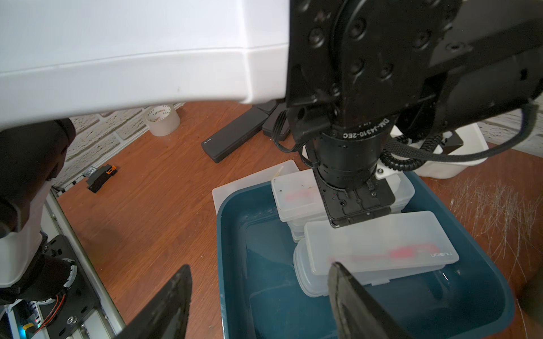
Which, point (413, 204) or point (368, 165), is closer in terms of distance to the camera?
point (368, 165)

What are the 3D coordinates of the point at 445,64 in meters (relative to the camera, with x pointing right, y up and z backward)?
(0.090, 0.047, -0.093)

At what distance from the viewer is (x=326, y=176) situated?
185 millimetres

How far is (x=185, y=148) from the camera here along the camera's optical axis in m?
0.542

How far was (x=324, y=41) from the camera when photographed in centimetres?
7.0

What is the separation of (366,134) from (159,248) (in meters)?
0.412

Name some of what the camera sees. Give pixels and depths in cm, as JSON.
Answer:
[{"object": "blue storage box", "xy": [219, 235], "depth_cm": 30.5}]

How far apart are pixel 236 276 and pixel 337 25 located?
1.101ft

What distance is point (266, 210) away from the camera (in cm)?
38.7

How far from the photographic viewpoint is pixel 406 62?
8.3 cm

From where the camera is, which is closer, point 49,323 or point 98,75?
point 98,75

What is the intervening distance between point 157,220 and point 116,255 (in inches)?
3.60

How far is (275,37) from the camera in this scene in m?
0.063

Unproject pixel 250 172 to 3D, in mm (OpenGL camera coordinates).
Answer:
(-28, -14, -465)

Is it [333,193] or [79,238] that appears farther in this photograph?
[79,238]

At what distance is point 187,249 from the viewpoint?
1.222 ft

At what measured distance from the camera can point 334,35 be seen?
0.071 meters

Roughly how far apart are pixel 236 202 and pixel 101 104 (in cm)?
29.3
